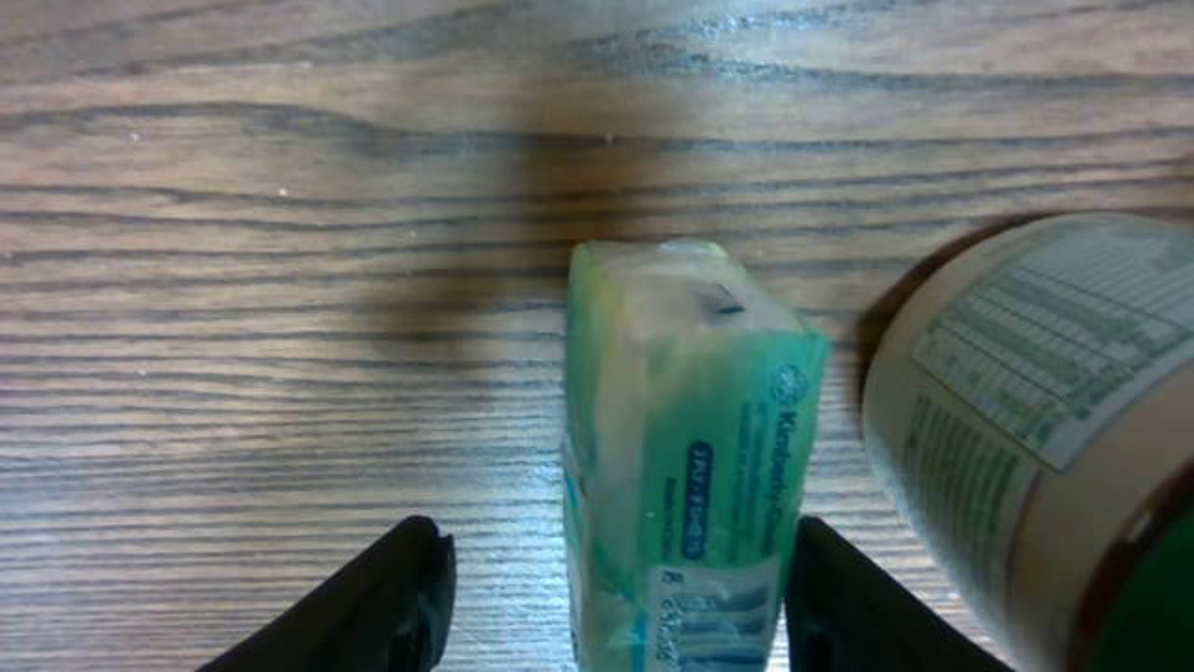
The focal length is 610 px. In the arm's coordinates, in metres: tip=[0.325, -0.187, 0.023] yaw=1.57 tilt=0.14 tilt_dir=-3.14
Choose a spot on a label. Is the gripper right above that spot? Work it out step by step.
Label: at (1058, 336)
Going straight down, the gripper lands at: (593, 551)
Gap right in the picture ~ 0.059 m
Gap up in the picture ~ 0.038 m
Picture right, in the arm's axes = (cos(yaw), sin(yaw)) = (cos(1.57), sin(1.57)) = (0.001, 1.000)
Picture up, in the arm's axes = (-sin(yaw), cos(yaw)) = (-1.000, 0.001)
Move = gap right * picture right + gap up * picture up = 0.059 * (0.001, 1.000) + 0.038 * (-1.000, 0.001) = (-0.038, 0.059) m
New position = tip + move = (0.325, -0.187) + (-0.038, 0.059) = (0.287, -0.128) m
Distance to move = sqrt((-0.038)**2 + 0.059**2) = 0.070 m
Lined up (within 0.02 m)? 0.070 >= 0.02, so no
